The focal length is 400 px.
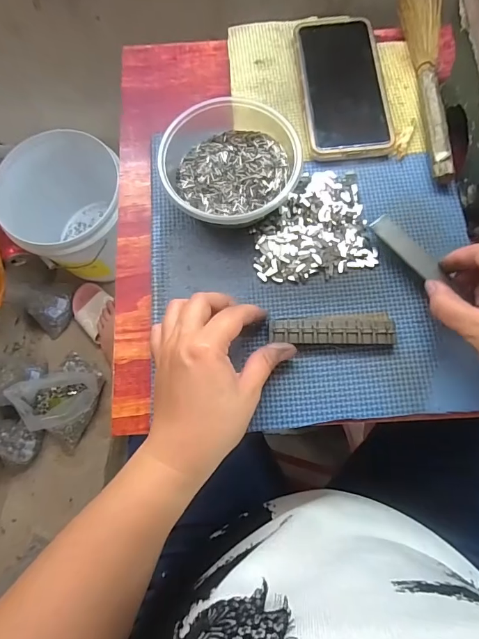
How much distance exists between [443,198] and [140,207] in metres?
0.277

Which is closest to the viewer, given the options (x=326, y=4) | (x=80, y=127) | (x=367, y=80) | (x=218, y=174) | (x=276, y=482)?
(x=218, y=174)

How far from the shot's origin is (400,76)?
0.395m

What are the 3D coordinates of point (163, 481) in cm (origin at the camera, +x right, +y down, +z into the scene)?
(-4.7, 10.2, 25.2)

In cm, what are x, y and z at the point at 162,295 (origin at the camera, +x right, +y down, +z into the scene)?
(-6.5, -2.0, 34.0)

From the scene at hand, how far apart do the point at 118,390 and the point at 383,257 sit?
0.248 m

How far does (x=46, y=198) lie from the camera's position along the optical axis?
38.13 inches

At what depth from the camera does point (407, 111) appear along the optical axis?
382mm

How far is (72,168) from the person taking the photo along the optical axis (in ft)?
3.227

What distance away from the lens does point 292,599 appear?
21.9 centimetres

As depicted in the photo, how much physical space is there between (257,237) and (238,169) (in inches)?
2.35

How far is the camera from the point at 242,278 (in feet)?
1.116

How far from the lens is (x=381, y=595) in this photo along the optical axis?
0.742ft

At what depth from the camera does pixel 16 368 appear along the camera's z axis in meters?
0.943

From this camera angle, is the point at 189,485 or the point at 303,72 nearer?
the point at 189,485

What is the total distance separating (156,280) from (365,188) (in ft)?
0.668

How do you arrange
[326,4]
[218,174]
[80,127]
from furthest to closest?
[80,127]
[326,4]
[218,174]

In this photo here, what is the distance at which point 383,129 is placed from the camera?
14.39 inches

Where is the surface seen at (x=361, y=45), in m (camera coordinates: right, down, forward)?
(0.120, -0.269, 0.394)

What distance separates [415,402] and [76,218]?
100.9 centimetres

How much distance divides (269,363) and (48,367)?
0.878 metres

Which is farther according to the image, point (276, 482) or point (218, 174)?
point (276, 482)

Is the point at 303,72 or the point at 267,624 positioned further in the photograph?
the point at 303,72
